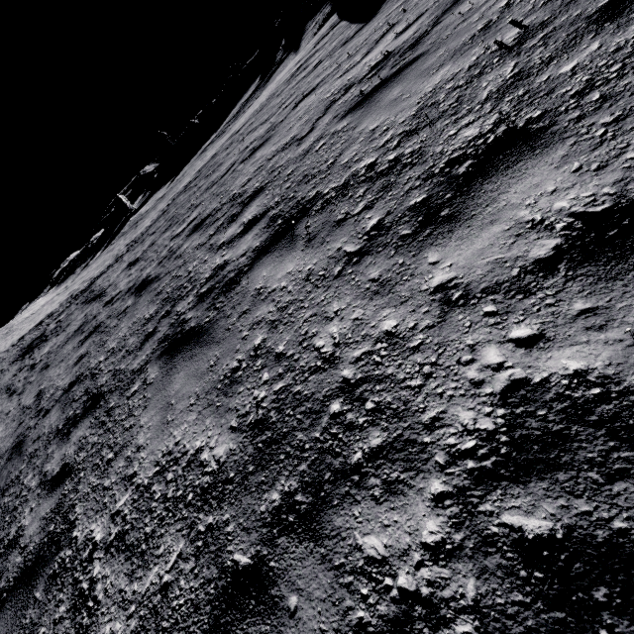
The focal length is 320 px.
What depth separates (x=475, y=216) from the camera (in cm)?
183

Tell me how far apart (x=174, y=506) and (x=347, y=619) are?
1.50m

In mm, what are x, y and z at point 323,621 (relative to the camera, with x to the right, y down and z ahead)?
(24, 1150, 1196)

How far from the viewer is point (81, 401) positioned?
17.2 ft

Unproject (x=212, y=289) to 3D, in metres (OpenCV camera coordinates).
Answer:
(-1.35, -0.35, 4.09)

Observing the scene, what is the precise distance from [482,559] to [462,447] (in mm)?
340

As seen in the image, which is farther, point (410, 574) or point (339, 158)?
point (339, 158)

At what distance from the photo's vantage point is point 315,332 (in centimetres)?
219

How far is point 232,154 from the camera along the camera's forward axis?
34.1ft

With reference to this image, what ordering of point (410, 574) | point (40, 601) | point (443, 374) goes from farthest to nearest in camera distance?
point (40, 601) > point (443, 374) > point (410, 574)

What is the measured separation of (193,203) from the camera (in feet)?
31.3

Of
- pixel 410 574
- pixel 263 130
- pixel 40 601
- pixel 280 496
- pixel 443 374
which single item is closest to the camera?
pixel 410 574

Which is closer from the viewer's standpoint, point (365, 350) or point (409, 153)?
point (365, 350)

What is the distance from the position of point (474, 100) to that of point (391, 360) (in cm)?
232

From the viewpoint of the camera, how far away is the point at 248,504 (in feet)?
5.74

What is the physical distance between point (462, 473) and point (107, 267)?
18.7m

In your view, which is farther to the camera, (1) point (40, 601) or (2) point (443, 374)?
(1) point (40, 601)

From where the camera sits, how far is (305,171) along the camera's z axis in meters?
4.29

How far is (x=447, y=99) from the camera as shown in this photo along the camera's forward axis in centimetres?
283

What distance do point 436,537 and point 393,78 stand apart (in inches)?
192

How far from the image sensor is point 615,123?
1.57 m

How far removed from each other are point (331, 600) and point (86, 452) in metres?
3.97

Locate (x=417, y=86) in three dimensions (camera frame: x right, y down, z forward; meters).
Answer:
(1.09, -2.49, 3.43)
